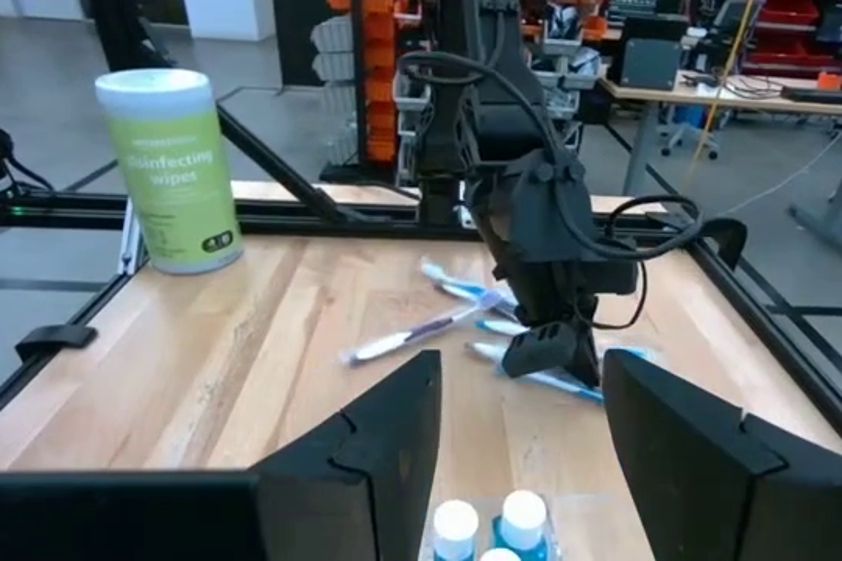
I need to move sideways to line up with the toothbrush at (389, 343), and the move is 96 mm to the left.
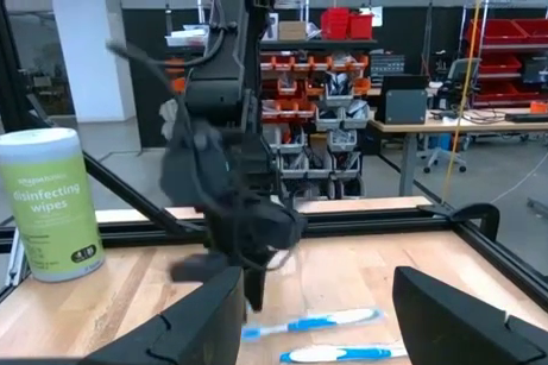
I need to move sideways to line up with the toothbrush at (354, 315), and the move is 81 mm to the right.
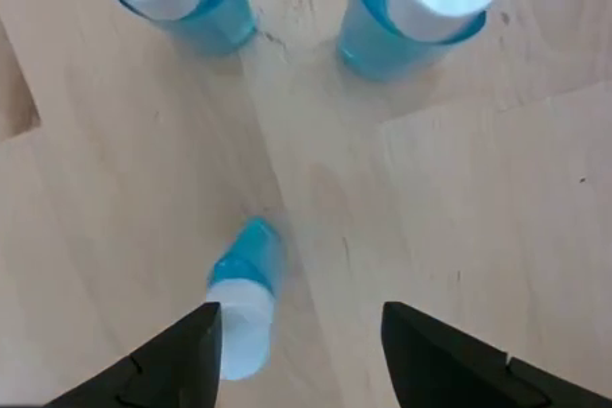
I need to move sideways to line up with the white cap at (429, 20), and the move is 28 mm to the right.
